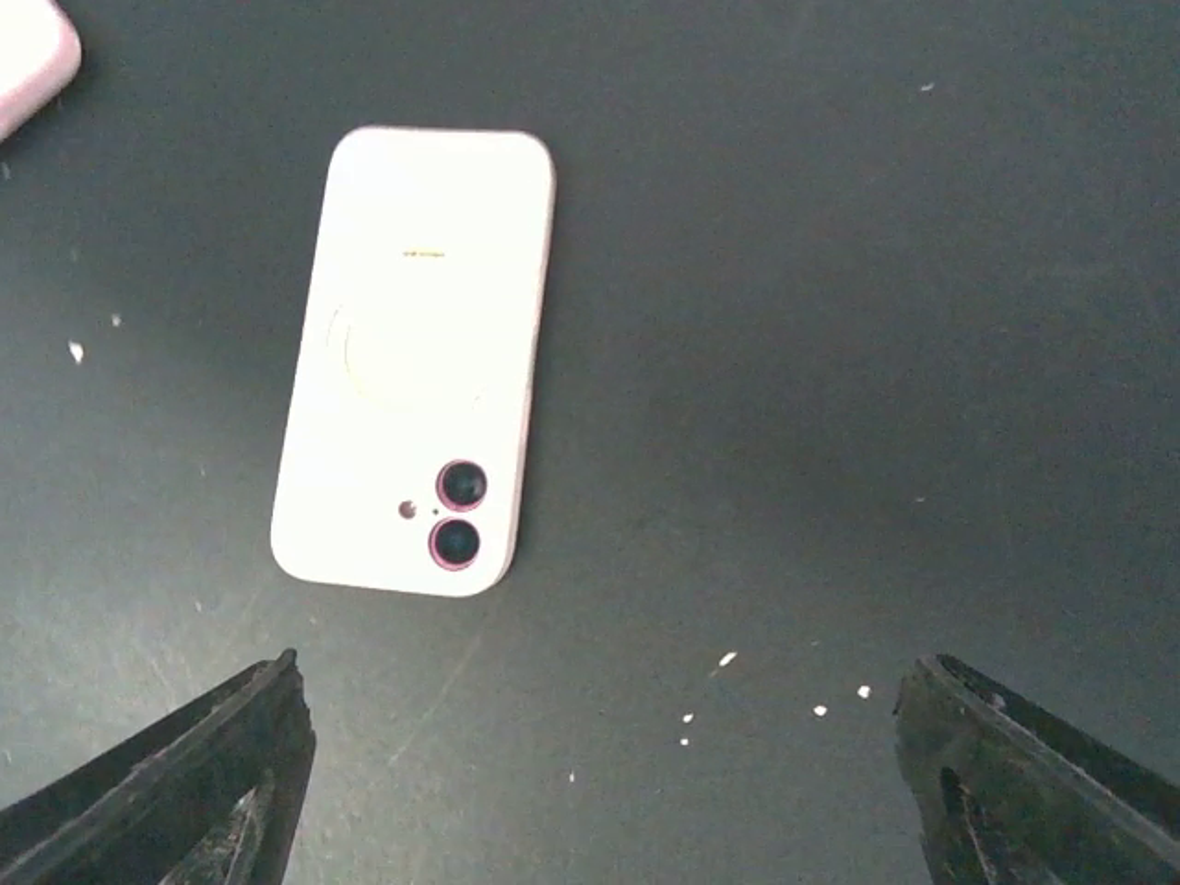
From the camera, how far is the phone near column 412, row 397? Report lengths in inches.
The depth is 8.9 in.
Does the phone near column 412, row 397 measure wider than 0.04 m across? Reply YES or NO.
YES
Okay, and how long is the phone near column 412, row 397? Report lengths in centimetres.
Maybe 15.1 cm.
